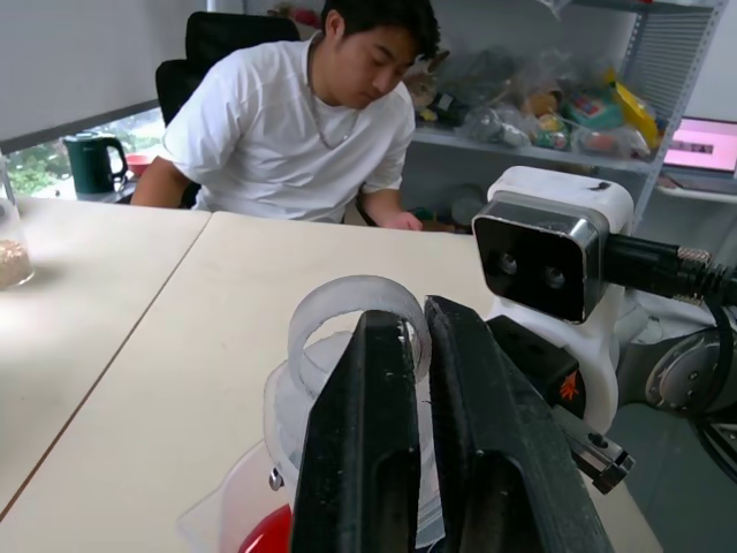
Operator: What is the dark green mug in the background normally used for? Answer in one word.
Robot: Drinking
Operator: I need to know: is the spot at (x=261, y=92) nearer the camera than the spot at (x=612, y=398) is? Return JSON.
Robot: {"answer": false}
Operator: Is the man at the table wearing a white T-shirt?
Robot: Yes, he is wearing a white T-shirt.
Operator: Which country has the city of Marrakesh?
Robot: Morocco
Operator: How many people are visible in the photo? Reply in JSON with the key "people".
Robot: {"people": 1}
